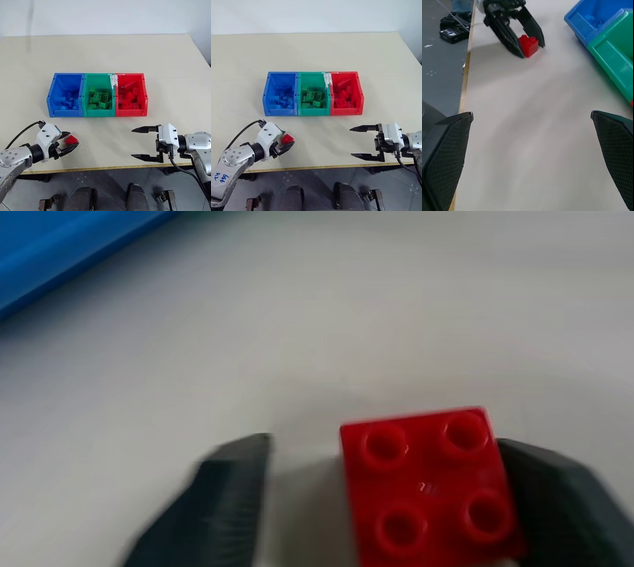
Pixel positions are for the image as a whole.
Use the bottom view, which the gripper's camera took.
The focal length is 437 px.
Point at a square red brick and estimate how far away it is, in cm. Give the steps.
Position in the image: (428, 492)
Endpoints: (349, 505), (507, 480)
Span in the image = √((507 - 349)² + (505 - 480)²) = 160 px
Physical span ≈ 3.2 cm
Depth = focal length · physical span / span in the image = 437 · 3.2 / 160 = 8.7 cm
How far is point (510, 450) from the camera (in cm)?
9.3
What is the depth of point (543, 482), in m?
0.079
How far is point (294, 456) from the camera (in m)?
0.110
